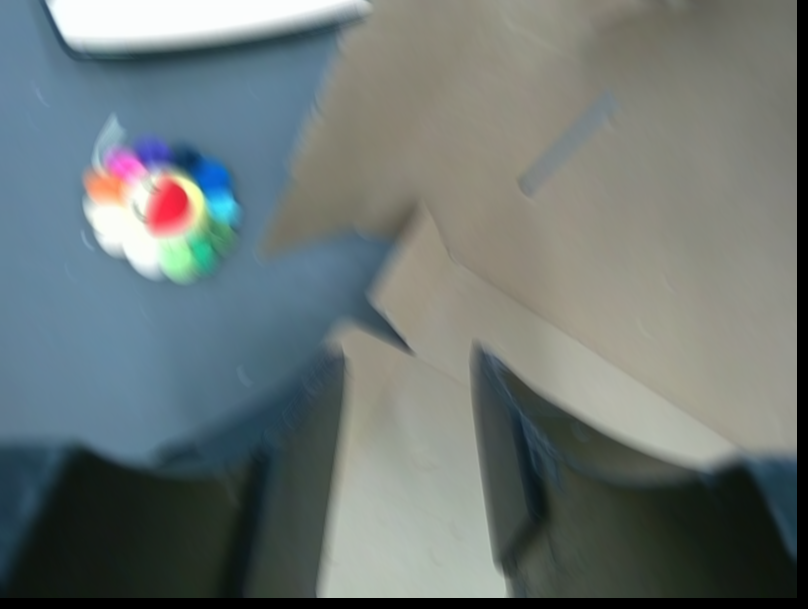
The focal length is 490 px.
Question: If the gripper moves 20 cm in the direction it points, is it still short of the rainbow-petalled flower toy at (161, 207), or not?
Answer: No

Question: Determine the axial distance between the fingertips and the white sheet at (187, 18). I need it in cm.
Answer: 21.4 cm

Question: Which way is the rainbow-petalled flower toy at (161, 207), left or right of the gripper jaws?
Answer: Left

